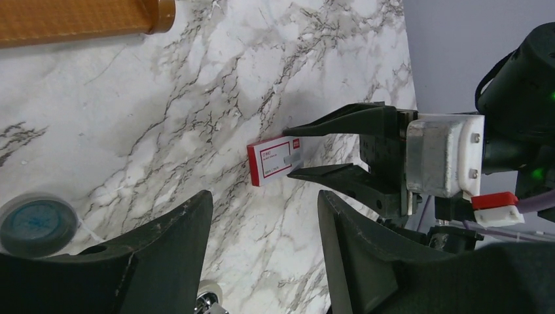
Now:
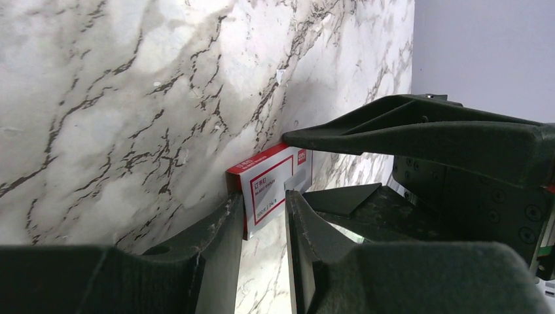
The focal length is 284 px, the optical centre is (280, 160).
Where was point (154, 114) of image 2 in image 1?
[205, 103]
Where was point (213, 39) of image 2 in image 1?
[233, 69]
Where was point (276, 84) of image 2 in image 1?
[273, 93]
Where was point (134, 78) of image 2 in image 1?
[197, 87]
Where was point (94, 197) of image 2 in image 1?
[179, 137]
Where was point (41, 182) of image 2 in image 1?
[162, 126]
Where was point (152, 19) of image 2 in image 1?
[205, 61]
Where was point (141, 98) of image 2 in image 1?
[199, 95]
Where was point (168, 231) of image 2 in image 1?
[210, 163]
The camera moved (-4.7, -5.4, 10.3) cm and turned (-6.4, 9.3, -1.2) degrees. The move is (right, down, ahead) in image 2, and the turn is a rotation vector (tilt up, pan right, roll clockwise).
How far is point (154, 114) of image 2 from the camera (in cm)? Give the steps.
Match in image 1: (205, 103)
Lens distortion: small
Corrected for the turn = (205, 103) rotated by (6.4, -9.3, 1.2) degrees = (151, 62)
Disparity in y = 62 − 114 = -52 px
Pixels from centre = 62 − 160 = -98 px
Depth = (focal length × move down − pixels from centre × move ahead) ÷ disparity = (284 × (-5.4) − (-98) × 10.3) ÷ (-52) = (-1533.6 − (-1009.4)) ÷ (-52) = -524.2 ÷ (-52) = 10.1 cm
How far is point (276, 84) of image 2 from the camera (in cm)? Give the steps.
Match in image 1: (273, 93)
Lens distortion: small
Corrected for the turn = (273, 93) rotated by (6.4, -9.3, 1.2) degrees = (227, 56)
Disparity in x = 227 − 276 = -49 px
Pixels from centre = 227 − 280 = -53 px
Depth = (focal length × move right − pixels from centre × move ahead) ÷ disparity = (284 × (-4.7) − (-53) × 10.3) ÷ (-49) = (-1334.8 − (-545.9)) ÷ (-49) = -788.9 ÷ (-49) = 16.1 cm
